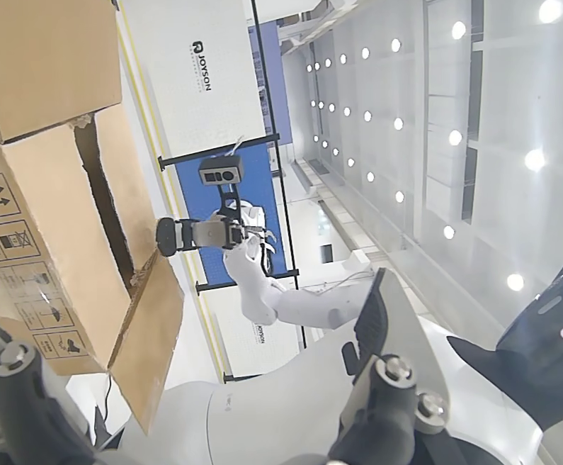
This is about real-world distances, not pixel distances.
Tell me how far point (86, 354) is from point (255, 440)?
13.31 inches

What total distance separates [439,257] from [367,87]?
3521 millimetres

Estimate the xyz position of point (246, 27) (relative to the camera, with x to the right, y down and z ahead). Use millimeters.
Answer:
(-283, -1644, 2809)

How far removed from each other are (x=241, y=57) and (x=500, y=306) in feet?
16.222

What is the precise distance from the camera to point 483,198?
5447mm

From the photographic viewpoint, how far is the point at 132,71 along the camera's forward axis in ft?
9.411

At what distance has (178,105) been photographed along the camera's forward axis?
301.2 cm

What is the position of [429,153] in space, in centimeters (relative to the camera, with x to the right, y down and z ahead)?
(242.0, -129.6, 622.9)

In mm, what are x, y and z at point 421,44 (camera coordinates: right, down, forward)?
(2123, -2886, 5797)

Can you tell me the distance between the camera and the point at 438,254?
6361 mm

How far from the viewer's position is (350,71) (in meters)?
7.558

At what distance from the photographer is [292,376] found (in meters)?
0.575

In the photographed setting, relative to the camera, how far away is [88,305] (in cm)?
28.8

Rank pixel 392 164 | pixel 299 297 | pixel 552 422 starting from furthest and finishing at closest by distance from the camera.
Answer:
pixel 392 164 > pixel 299 297 > pixel 552 422

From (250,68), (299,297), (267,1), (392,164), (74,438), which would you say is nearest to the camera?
(74,438)

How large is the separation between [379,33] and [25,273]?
24.675 ft

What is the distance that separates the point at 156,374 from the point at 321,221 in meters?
6.835

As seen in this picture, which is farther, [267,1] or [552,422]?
[267,1]

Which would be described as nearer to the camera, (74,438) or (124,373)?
(74,438)

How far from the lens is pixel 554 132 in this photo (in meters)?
4.406

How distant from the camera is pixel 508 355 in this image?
0.547m

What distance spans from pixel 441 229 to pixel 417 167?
44.40 inches

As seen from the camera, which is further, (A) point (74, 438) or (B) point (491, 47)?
(B) point (491, 47)
